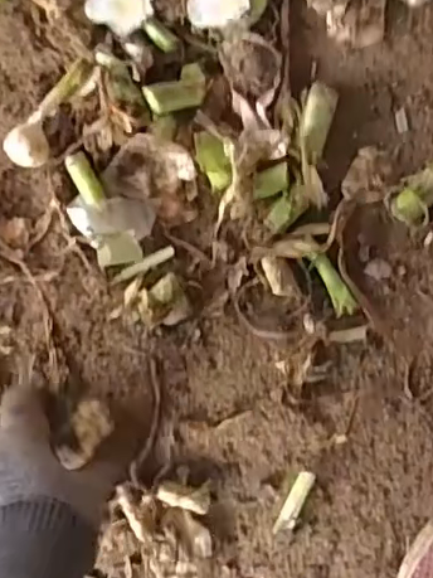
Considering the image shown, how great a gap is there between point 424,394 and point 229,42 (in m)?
0.254

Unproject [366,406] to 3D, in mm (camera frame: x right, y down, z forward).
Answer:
(97, 75, 471)

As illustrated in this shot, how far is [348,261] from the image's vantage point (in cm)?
46.0

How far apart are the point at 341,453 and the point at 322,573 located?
7.9 centimetres

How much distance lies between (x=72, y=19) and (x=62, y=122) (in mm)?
64

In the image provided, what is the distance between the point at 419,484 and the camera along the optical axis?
473mm

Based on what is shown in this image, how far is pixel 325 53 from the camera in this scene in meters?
0.459

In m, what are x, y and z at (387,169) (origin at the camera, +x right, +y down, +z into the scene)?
(0.108, -0.076, 0.459)

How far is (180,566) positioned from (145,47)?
0.329 meters

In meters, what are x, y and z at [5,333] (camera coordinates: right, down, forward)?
(-0.137, 0.028, 0.477)

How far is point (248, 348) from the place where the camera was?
0.471 meters

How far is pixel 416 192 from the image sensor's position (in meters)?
0.446

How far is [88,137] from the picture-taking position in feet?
1.501

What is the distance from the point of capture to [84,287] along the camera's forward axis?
0.472 metres

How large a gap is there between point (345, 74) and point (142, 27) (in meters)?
0.130

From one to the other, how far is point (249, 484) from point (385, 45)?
29.4cm

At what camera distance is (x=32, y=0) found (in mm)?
458

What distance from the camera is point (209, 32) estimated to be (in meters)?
0.447
